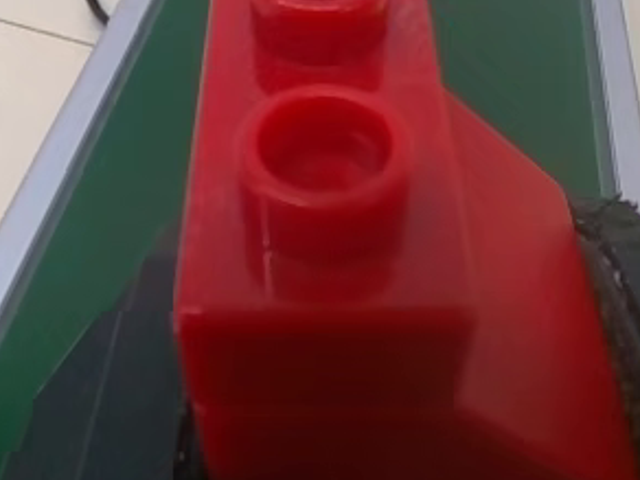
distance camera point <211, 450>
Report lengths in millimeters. 65 mm.
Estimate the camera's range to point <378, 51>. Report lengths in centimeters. 7.1 cm.
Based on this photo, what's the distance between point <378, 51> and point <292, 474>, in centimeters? 3.4 cm.
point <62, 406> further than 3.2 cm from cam Yep.
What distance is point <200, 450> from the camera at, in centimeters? 6.6 cm.
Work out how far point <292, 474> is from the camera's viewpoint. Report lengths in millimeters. 66 mm.
